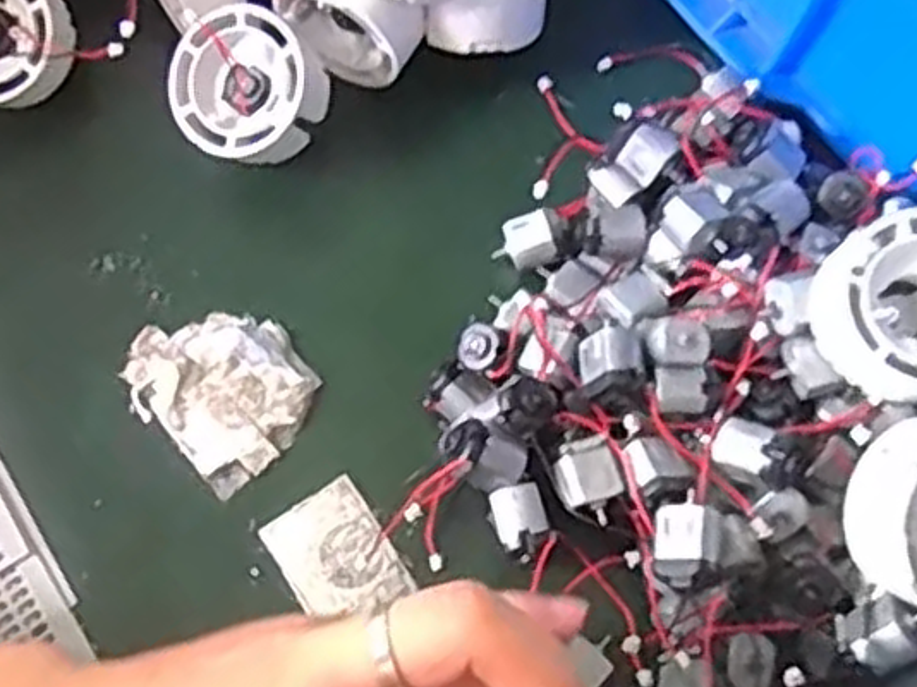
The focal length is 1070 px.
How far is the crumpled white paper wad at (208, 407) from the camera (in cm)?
38.6
